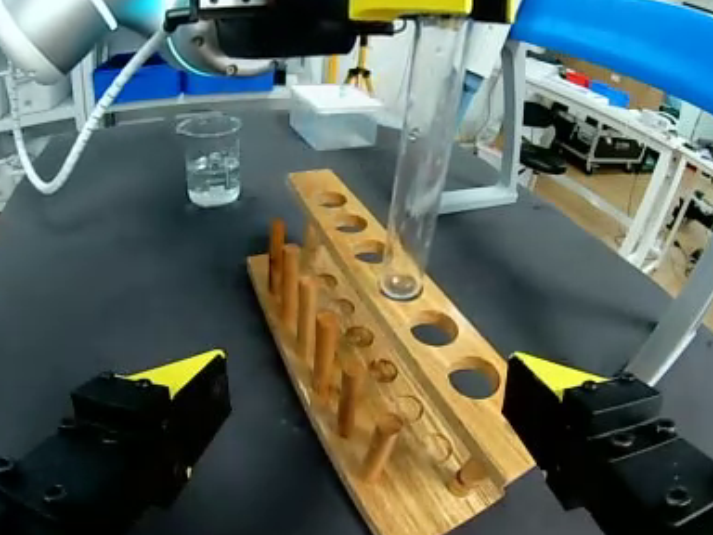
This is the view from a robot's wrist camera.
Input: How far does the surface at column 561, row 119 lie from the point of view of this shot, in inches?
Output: Roughly 107.3 inches from the viewpoint.
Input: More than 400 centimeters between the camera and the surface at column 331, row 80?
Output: no
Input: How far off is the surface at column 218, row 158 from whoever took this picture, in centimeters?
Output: The surface at column 218, row 158 sits about 36.0 centimeters away.
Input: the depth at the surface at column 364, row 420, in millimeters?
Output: The surface at column 364, row 420 sits about 208 millimeters away.
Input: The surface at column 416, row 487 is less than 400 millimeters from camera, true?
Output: yes
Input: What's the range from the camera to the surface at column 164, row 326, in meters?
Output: The surface at column 164, row 326 sits about 0.261 meters away.
